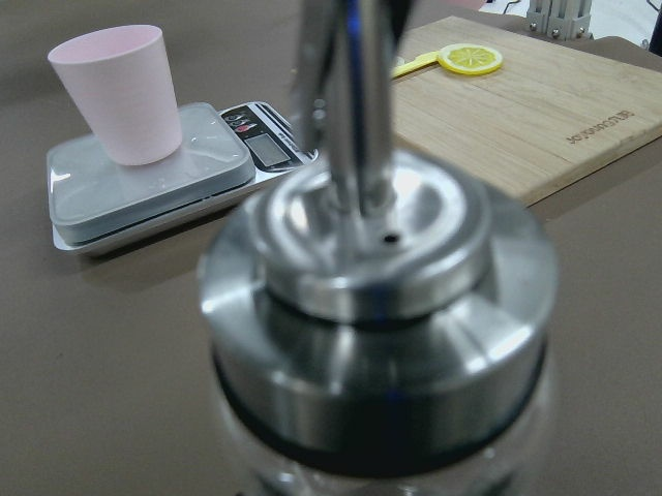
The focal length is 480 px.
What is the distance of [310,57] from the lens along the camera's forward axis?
0.112 metres

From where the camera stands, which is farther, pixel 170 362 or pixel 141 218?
pixel 141 218

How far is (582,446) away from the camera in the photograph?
204 mm

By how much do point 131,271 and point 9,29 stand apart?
94.2cm

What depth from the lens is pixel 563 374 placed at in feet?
0.758

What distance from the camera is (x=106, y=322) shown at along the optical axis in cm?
29.5

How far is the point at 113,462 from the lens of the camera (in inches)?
8.84

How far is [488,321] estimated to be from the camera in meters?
0.166

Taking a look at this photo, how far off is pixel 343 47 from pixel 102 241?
276 millimetres

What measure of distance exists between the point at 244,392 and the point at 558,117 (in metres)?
0.348

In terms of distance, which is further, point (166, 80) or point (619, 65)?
point (619, 65)

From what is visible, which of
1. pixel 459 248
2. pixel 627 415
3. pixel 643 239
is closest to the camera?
pixel 459 248

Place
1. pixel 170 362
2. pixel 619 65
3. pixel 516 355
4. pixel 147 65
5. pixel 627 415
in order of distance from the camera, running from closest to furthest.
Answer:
pixel 516 355 → pixel 627 415 → pixel 170 362 → pixel 147 65 → pixel 619 65

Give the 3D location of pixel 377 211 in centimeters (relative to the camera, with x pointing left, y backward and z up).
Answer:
(-1.3, -14.3, 1.1)

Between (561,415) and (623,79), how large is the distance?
34.4 centimetres

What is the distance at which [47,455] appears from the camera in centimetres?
23.2

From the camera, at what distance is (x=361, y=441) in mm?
145

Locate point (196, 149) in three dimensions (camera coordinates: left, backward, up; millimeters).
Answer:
(106, -374, 76)

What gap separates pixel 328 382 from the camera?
0.138m

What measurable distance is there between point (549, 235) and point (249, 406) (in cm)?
23.2

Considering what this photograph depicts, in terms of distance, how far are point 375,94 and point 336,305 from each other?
0.194ft

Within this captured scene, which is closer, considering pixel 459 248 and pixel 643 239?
pixel 459 248

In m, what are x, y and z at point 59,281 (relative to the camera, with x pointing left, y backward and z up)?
(0.189, -0.332, -0.024)
